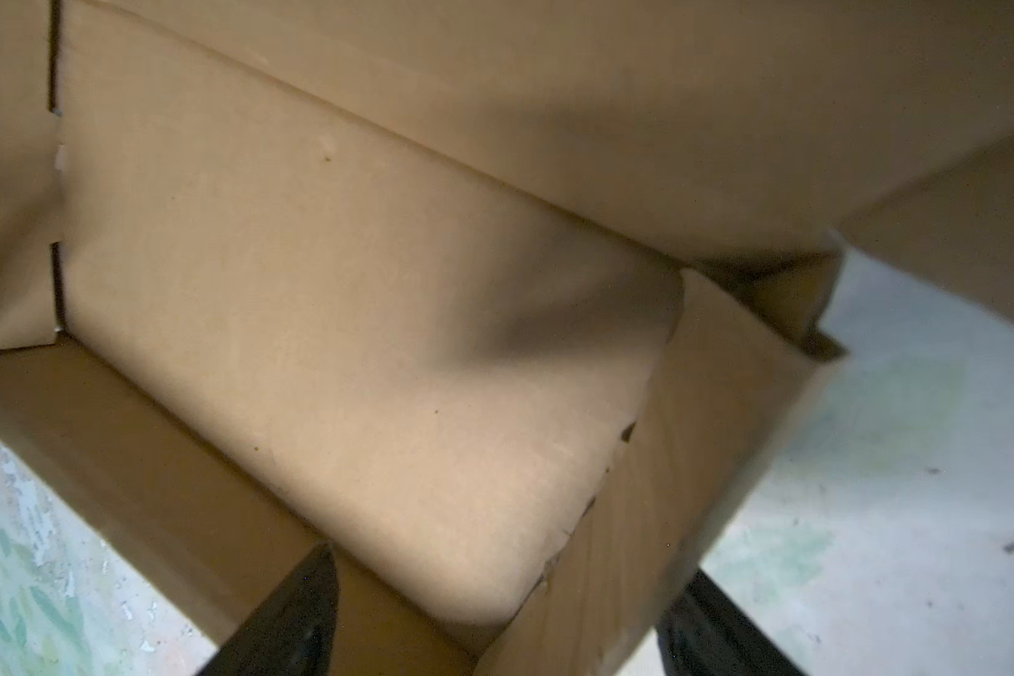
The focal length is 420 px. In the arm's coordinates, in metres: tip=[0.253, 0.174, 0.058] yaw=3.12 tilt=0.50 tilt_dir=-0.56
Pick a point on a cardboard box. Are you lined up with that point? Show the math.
Cardboard box: at (454, 196)
Going straight down, the gripper lands at: (539, 463)
Offset right in the image: about -0.027 m
Offset up in the image: about 0.077 m
Image right, in the arm's axes = (cos(yaw), sin(yaw)) = (cos(3.12), sin(3.12)) = (-1.000, 0.022)
Image up, in the arm's axes = (-sin(yaw), cos(yaw)) = (-0.022, -1.000)
Move = offset right * image right + offset up * image up = -0.027 * (-1.000, 0.022) + 0.077 * (-0.022, -1.000) = (0.025, -0.078) m
Goal = tip + move = (0.253, 0.174) + (0.025, -0.078) = (0.278, 0.096) m
Length of the move = sqrt(0.025^2 + (-0.078)^2) = 0.082 m
Lined up (within 0.02 m)? 0.082 >= 0.02, so no
